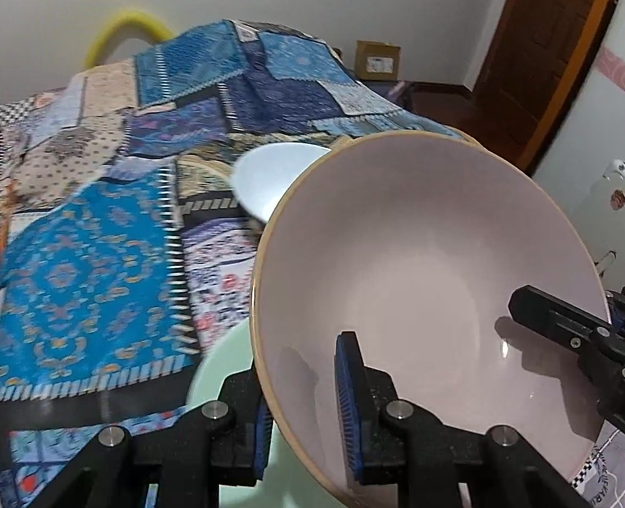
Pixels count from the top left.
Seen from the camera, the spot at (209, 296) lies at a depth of 0.272 m.
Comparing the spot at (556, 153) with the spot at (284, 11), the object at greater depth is the spot at (284, 11).
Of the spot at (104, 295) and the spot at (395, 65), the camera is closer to the spot at (104, 295).
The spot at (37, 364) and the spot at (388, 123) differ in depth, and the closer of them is the spot at (37, 364).
